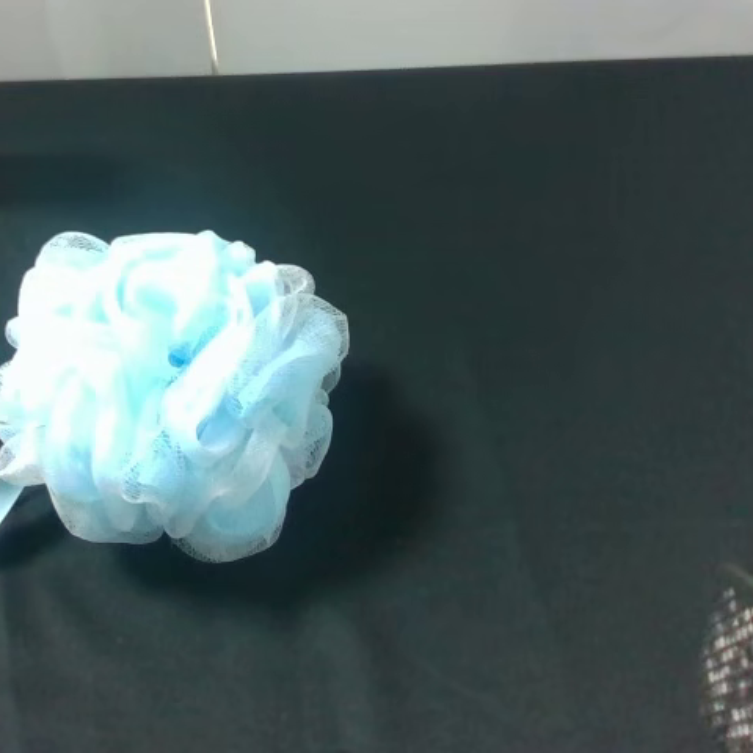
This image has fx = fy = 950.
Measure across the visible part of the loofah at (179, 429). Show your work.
Actual size ≈ 13.7 cm
Edge pixels: (5, 364), (308, 478)
Size in pixels = sqrt((308 - 5)^2 + (478 - 364)^2) = 324 px
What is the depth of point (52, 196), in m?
0.587
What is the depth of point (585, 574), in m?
0.415
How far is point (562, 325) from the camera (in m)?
0.510
